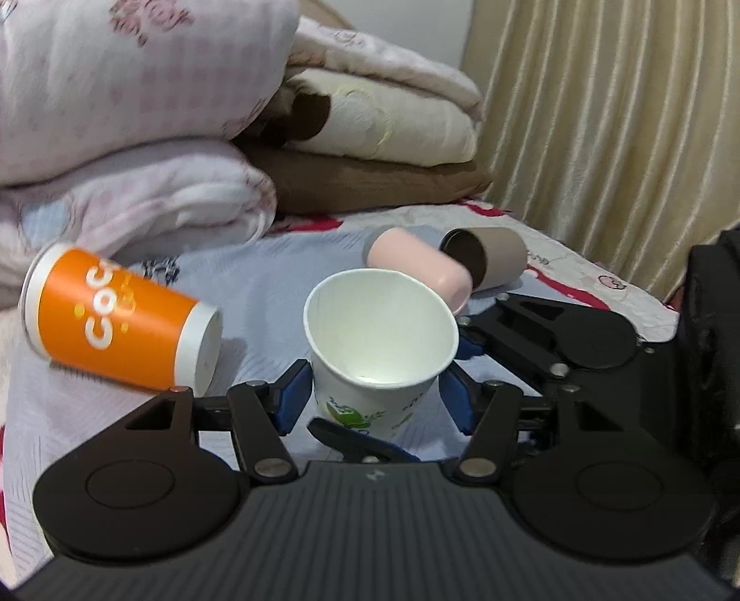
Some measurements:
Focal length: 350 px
Let me check the distance from the surface at (x=459, y=81) to the surface at (x=126, y=312).
Options: 58.7 in | 16.8 in | 31.4 in | 9.0 in
Answer: 31.4 in
Is the camera more than 16 in away from the surface at (x=390, y=74)?
Options: No | Yes
Answer: Yes
Tell which is farther away: the surface at (x=126, y=312) or the surface at (x=459, y=81).
Options: the surface at (x=126, y=312) | the surface at (x=459, y=81)
Answer: the surface at (x=459, y=81)
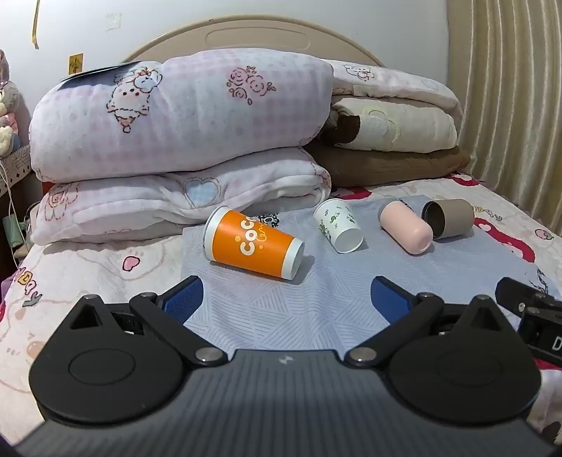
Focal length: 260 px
Let me check the distance from the surface at (x=434, y=34) to the surface at (x=377, y=349).
Options: 260.5 in | 63.8 in | 101.9 in | 163.0 in
Answer: 63.8 in
Is the camera more than 70 in away from the surface at (x=426, y=62)?
Options: No | Yes
Answer: No
Tell which is farther away: the surface at (x=242, y=200) or the surface at (x=191, y=38).
Options: the surface at (x=242, y=200) | the surface at (x=191, y=38)
Answer: the surface at (x=191, y=38)
